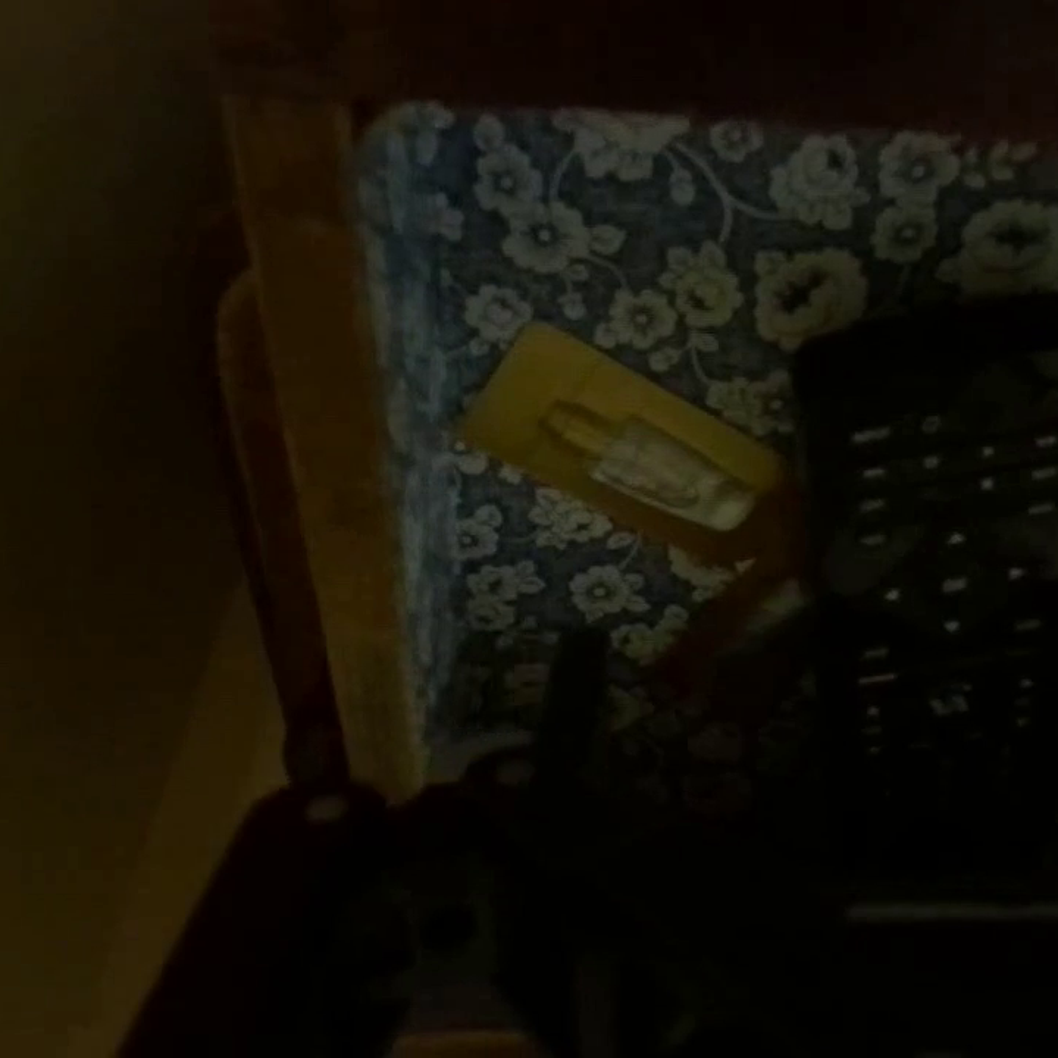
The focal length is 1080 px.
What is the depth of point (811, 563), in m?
0.202
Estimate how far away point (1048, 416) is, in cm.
18.5
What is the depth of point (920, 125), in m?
0.120
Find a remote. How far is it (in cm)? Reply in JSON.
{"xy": [952, 565], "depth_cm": 20.4}
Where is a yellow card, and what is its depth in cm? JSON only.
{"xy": [541, 391], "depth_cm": 20.0}
